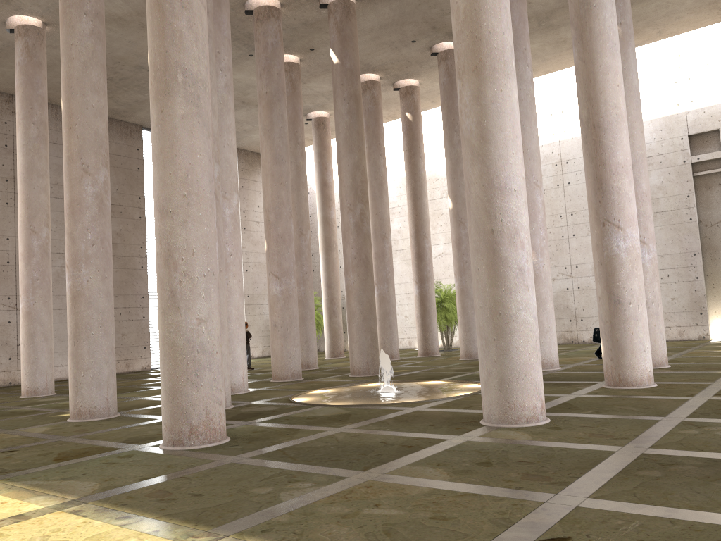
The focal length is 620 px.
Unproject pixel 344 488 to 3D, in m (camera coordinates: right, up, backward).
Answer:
(-0.14, -1.87, -5.37)

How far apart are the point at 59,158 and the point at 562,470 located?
23548mm

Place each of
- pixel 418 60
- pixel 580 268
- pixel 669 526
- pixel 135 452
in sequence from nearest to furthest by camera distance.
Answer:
pixel 669 526, pixel 135 452, pixel 418 60, pixel 580 268

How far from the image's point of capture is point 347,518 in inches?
179

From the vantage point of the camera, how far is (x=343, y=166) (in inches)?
664

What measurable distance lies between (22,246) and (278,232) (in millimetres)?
6996

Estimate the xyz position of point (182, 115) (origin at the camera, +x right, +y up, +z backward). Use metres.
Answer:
(-2.30, 2.00, -8.05)

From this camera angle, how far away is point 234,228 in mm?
14337

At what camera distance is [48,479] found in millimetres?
6487

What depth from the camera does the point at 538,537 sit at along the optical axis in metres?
3.92

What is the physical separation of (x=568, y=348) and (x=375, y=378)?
1001 centimetres

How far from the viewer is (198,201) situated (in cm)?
804

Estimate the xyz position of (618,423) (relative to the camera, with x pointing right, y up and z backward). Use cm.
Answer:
(312, -184, -755)

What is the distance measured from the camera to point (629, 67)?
14177 millimetres

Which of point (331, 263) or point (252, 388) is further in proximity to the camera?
point (331, 263)

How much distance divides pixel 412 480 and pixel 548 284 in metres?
10.5

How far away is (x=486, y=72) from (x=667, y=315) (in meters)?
18.0

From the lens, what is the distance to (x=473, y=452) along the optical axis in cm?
644

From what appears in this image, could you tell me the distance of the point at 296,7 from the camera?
17876 mm

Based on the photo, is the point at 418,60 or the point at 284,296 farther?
the point at 418,60

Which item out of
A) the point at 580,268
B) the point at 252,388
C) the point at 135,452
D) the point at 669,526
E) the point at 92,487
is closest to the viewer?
the point at 669,526

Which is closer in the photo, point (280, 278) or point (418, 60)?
point (280, 278)

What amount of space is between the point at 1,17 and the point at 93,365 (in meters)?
12.0
